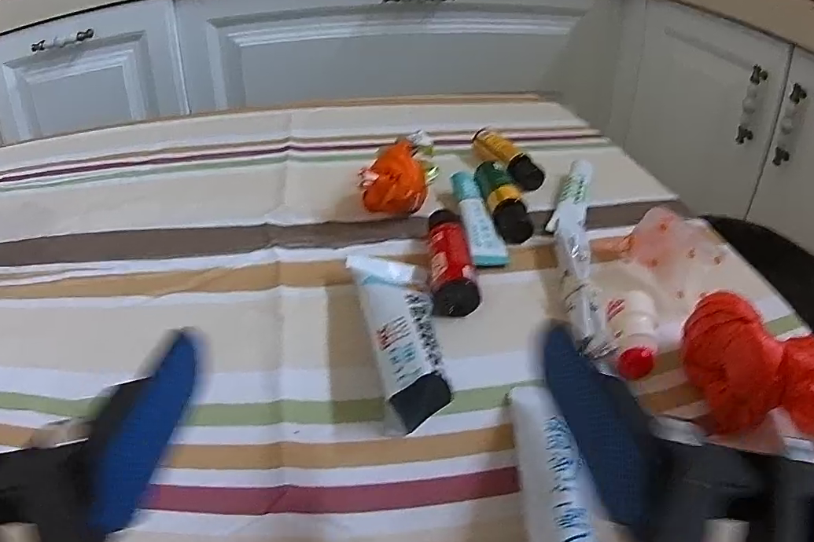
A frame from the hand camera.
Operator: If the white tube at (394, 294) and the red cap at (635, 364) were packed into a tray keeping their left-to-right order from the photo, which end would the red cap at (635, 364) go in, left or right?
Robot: right
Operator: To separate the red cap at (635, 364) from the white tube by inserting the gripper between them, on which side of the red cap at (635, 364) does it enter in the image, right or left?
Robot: left
